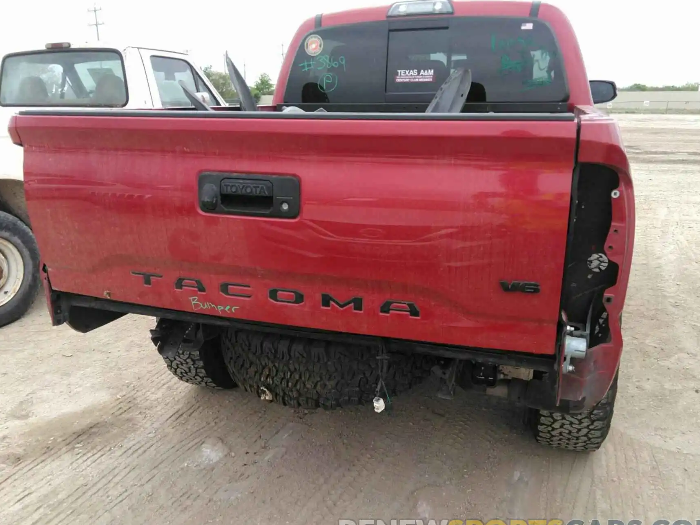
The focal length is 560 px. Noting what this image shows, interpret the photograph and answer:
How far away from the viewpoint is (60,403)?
352 cm

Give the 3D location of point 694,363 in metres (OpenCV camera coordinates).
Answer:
(2.44, 0.72, 3.97)

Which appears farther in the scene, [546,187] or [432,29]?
[432,29]

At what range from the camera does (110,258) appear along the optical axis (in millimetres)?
2404

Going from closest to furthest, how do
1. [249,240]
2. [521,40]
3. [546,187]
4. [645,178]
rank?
[546,187]
[249,240]
[521,40]
[645,178]

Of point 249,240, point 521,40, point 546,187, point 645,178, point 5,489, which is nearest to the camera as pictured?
point 546,187

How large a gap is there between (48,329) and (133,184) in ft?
10.2

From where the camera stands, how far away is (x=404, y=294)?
2.05m

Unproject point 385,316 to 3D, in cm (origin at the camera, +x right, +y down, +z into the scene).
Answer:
(13, 20, 211)

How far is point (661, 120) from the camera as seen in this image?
117ft

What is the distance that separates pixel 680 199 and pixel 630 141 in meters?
12.6

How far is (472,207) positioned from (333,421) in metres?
1.91

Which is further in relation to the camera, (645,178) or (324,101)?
(645,178)

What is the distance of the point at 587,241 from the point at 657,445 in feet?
5.98

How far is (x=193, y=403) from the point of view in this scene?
355 cm

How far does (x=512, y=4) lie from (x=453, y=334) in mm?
2434

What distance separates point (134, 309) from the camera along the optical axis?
8.25ft

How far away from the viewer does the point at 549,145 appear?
5.80ft

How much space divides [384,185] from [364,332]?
0.58m

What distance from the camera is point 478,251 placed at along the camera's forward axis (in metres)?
1.90

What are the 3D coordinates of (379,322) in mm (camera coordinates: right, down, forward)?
(112, 227, 2126)

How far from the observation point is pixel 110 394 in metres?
3.62

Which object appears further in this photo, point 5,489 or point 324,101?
point 324,101
